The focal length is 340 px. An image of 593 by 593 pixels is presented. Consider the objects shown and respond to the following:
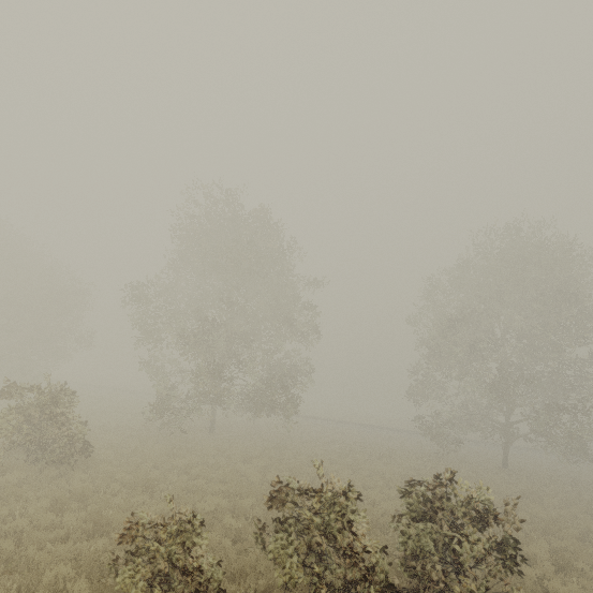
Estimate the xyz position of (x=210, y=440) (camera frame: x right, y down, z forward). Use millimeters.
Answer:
(-5771, 9667, 22529)

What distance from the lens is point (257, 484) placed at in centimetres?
1379

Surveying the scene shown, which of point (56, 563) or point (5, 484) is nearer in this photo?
point (56, 563)

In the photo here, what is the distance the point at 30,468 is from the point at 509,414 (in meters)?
29.9

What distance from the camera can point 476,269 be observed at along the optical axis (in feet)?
92.4

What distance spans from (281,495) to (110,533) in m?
5.68

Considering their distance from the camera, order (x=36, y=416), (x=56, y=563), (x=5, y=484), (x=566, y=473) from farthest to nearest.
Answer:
(x=566, y=473) → (x=36, y=416) → (x=5, y=484) → (x=56, y=563)

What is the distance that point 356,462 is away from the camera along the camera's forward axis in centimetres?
2157

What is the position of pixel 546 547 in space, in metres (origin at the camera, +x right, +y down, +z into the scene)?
(8.54, 8.62, 11.78)

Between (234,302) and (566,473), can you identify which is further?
(566,473)

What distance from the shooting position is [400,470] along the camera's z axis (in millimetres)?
20597

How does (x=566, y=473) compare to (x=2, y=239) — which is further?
(x=2, y=239)

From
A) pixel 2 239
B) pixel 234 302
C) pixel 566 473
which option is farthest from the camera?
pixel 2 239

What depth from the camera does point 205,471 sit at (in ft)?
47.7

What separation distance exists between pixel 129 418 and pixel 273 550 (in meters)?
23.7

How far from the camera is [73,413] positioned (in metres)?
13.2

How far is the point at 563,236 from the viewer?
2506 centimetres

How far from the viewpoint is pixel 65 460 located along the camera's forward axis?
42.7 ft

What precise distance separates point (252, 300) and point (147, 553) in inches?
897

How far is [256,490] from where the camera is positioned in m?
13.7

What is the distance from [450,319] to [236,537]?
19411mm

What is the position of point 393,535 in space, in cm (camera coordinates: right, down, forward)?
(328, 819, 1159)

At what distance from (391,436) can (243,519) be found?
2937cm
